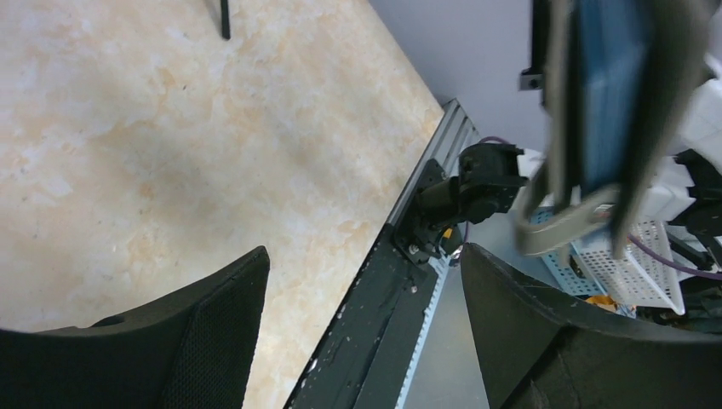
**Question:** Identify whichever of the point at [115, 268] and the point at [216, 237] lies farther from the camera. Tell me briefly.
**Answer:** The point at [216, 237], I'd say.

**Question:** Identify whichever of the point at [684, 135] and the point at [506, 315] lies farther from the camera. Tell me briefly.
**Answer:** The point at [684, 135], I'd say.

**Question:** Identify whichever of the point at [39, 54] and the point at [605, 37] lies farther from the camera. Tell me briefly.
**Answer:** The point at [39, 54], I'd say.

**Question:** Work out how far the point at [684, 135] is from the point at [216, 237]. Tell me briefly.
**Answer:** 0.449 metres

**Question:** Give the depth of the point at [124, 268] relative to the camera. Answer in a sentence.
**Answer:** I'd say 0.267 metres.

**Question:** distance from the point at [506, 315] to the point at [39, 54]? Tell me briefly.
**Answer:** Roughly 0.357 metres.

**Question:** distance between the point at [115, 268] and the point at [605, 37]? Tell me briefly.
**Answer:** Looks like 0.309 metres.

